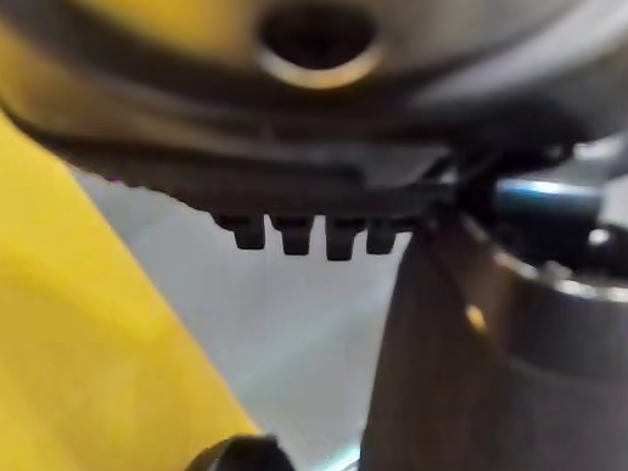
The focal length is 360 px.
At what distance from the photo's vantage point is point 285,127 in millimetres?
45

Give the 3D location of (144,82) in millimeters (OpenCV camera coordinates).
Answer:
(-19, -17, 44)

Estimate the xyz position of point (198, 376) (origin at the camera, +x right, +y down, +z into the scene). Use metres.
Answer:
(-0.035, 0.043, 0.108)

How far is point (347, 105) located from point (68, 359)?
0.077 metres

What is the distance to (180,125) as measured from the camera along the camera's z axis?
4.6cm

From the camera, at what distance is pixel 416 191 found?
0.164 feet

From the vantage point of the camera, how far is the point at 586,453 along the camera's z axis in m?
0.042

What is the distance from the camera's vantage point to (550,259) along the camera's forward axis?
4.3cm

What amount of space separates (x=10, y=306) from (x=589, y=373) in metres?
0.096

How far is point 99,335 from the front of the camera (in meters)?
0.088

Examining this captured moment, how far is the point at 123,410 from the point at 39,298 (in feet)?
0.100

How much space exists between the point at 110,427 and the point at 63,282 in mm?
35

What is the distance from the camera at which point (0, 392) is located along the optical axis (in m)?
0.062

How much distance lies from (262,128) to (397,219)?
36mm

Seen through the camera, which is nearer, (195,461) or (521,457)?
(521,457)

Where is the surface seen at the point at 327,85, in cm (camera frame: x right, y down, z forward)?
(0.2, -1.7, 4.3)

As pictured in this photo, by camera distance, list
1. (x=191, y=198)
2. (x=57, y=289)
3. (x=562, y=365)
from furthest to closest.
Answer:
1. (x=57, y=289)
2. (x=191, y=198)
3. (x=562, y=365)

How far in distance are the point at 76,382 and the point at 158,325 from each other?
0.120 ft

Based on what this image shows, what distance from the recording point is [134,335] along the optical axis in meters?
0.099

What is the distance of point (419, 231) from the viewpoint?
0.170ft

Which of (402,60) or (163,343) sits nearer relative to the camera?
(402,60)

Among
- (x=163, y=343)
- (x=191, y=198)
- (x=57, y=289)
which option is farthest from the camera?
(x=163, y=343)
